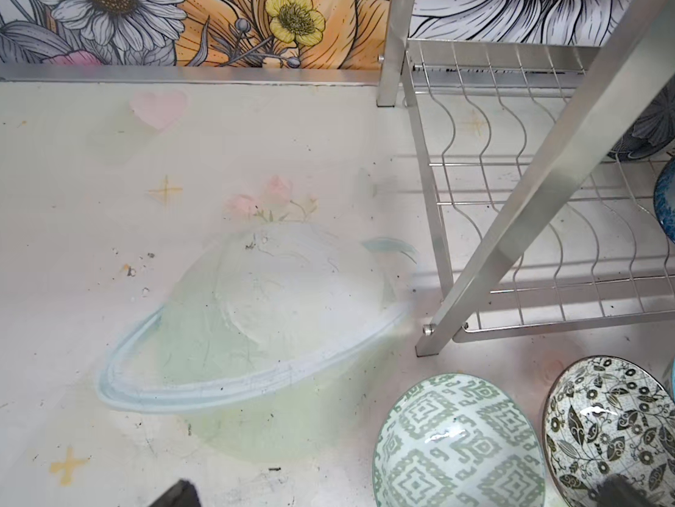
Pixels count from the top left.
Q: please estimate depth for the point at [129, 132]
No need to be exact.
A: Roughly 44 centimeters
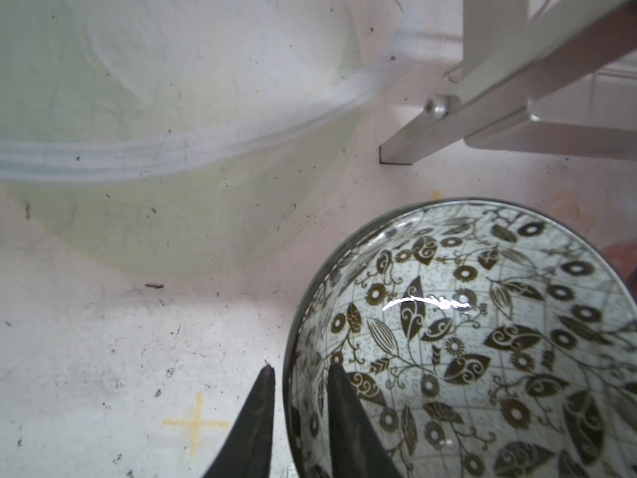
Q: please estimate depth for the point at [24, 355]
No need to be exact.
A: Roughly 13 centimeters
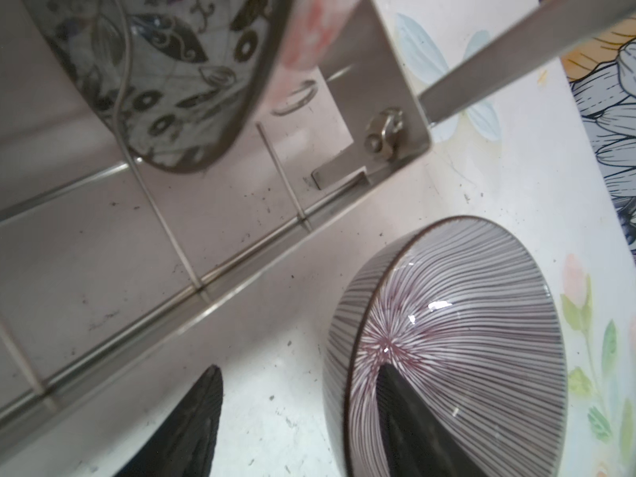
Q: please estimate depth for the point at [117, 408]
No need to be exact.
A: Roughly 10 centimeters
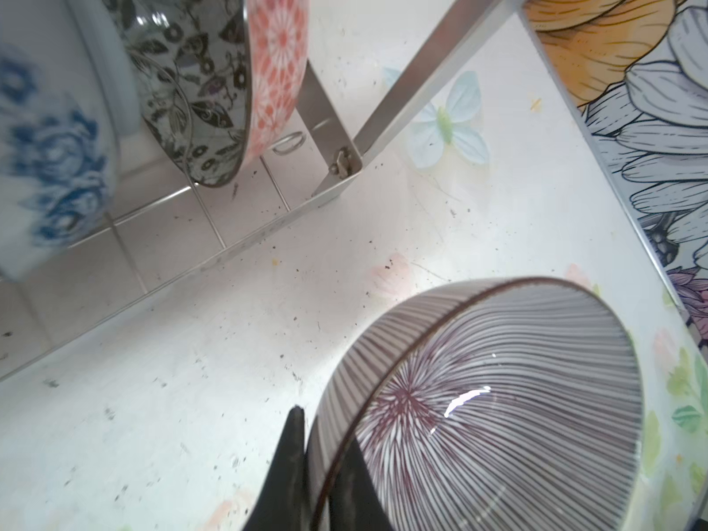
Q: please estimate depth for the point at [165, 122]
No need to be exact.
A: Roughly 14 centimeters
